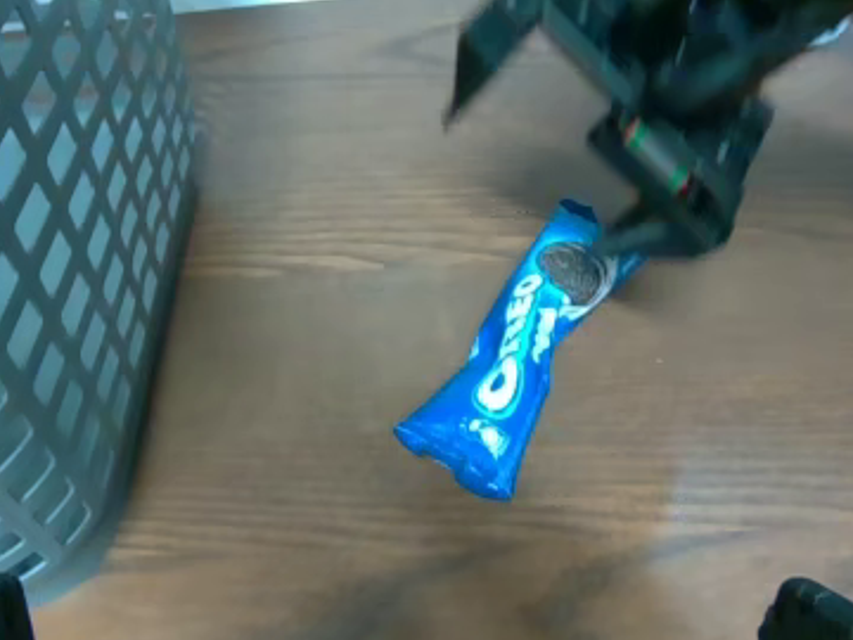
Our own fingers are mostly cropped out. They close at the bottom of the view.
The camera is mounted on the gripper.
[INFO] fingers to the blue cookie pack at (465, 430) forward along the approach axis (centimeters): 23.4
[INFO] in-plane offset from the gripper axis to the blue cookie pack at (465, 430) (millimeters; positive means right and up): [35, -120]
